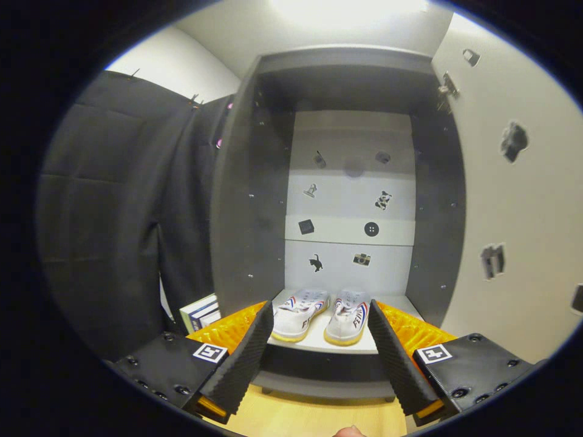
Input: depth check: the point at (371, 151) vs the point at (162, 261), which is farther
Tell me briefly.
Output: It's the point at (162, 261).
Input: depth check: the point at (181, 287) vs the point at (302, 211), which is farther
Tell me briefly.
Output: It's the point at (181, 287).
Input: need distance the point at (181, 287) to the point at (364, 288)
Tell me briefly.
Output: Roughly 0.729 m.
Input: How far does the camera sit from the point at (315, 256)? Tell me briefly.
Output: 0.501 m or so.
Input: what is distance of the point at (343, 161) to the camera
Tell me briefly.
Output: Approximately 0.495 m.
Input: how far away is the point at (364, 288) from the camera in this shot
Tell me briefly.
Output: 0.461 m, roughly.
